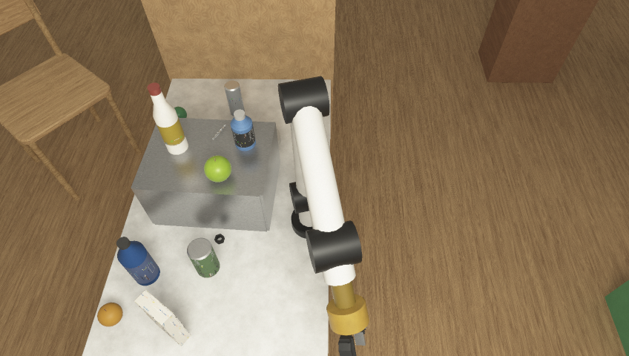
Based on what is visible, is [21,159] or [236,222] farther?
[21,159]

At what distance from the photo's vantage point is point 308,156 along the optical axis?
2.927ft

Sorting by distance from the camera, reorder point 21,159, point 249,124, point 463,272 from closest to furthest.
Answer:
point 249,124, point 463,272, point 21,159

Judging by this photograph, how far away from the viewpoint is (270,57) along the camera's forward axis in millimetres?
1639

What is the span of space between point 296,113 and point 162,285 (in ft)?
2.17

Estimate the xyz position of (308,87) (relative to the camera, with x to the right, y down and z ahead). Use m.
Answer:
(-0.012, -0.189, 0.910)

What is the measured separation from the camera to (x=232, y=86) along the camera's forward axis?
1.51 meters

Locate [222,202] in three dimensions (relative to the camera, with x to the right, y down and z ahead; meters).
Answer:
(-0.253, 0.069, 1.209)

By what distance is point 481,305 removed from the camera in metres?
1.85

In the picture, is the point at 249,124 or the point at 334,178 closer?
the point at 334,178

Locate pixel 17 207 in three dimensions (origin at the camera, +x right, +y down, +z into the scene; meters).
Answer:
(-1.471, 0.145, 2.170)

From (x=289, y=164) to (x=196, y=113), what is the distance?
427 mm

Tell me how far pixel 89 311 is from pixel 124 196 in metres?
0.58

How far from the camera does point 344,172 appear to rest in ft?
7.44

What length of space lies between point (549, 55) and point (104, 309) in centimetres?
252.3

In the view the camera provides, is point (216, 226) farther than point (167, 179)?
Yes

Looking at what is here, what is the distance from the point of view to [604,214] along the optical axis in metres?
2.10

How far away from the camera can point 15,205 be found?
2.18m

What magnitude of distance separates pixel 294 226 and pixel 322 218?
0.44 metres

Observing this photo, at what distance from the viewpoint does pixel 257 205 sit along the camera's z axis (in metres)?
1.21

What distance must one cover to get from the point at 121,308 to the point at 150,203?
0.29 metres

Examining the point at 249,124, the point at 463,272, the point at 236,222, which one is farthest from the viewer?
the point at 463,272

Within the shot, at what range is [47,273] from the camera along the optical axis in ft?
6.43
